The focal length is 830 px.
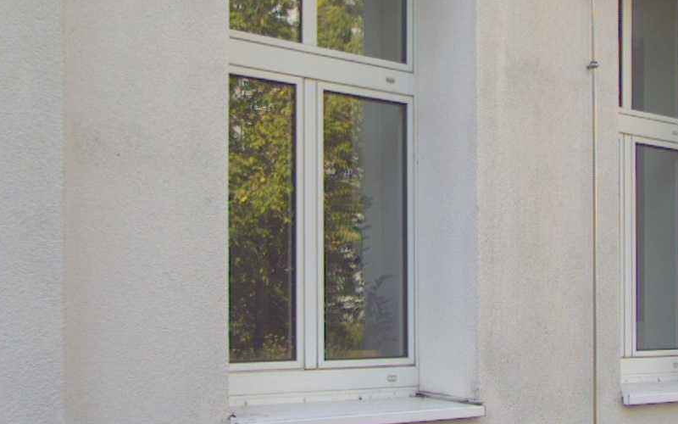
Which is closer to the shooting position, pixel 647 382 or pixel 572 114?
pixel 572 114

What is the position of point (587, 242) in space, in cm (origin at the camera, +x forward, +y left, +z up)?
(382, -113, -14)

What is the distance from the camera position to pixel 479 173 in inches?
138

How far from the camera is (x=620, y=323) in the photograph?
4.53 m

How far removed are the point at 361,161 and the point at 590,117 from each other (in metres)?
1.12

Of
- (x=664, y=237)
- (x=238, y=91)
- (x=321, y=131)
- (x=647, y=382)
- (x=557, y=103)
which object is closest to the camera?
(x=238, y=91)

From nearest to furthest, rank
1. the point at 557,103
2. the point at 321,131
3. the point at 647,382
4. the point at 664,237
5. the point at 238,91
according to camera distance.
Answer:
the point at 238,91 < the point at 321,131 < the point at 557,103 < the point at 647,382 < the point at 664,237

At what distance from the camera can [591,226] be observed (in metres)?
3.88

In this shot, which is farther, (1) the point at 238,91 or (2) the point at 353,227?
(2) the point at 353,227

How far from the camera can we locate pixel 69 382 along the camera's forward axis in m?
2.52

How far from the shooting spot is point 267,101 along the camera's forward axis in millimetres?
3247

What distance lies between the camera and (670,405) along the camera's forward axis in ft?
14.9

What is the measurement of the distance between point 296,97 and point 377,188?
0.85 meters

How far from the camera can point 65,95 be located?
8.57 ft

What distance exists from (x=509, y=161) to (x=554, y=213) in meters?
0.35

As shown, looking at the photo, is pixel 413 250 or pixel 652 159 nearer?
pixel 413 250

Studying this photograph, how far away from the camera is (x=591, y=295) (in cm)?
380

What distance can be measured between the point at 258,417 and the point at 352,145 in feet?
5.14

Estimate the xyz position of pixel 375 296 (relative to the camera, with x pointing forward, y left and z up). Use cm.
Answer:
(411, -18, -40)

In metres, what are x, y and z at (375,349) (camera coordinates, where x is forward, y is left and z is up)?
(4.01, -0.18, -0.64)

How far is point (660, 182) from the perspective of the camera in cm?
516

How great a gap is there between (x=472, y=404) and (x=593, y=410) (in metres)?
0.72

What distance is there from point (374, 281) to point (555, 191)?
3.32 ft
